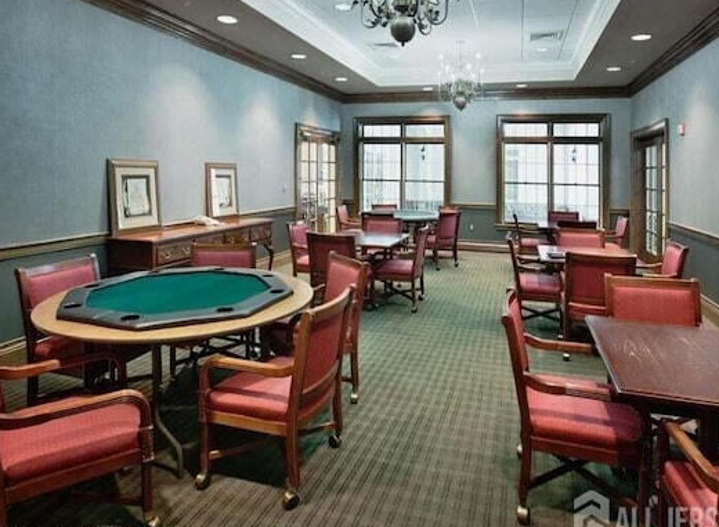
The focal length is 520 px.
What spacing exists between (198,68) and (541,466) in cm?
556

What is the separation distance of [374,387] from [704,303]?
4109 millimetres

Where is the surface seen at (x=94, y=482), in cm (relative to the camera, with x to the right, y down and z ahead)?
(-125, 103, 259)

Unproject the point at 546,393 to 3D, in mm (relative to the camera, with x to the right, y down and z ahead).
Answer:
(766, 529, 2114)

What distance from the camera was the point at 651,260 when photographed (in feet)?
27.0

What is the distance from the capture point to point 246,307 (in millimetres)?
2544

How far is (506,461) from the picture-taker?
2.70 m

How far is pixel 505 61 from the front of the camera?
884 centimetres

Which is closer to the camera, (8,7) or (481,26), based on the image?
(8,7)

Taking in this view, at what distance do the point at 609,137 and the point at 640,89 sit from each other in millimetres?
1104

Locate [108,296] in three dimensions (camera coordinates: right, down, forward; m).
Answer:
(-1.35, 0.17, 2.89)

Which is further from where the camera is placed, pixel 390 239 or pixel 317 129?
pixel 317 129

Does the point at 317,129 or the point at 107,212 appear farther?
the point at 317,129

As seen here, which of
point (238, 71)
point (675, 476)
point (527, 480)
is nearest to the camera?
point (675, 476)

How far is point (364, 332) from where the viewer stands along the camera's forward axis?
5.02 metres

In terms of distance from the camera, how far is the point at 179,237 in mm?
5021

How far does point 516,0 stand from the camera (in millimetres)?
5699

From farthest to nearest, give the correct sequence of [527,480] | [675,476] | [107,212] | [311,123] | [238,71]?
[311,123]
[238,71]
[107,212]
[527,480]
[675,476]

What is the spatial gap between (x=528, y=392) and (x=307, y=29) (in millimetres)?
5562

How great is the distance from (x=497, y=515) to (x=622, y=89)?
361 inches

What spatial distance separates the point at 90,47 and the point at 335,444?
398cm

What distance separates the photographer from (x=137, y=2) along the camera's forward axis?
4.95 meters

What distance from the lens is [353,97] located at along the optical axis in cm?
1072
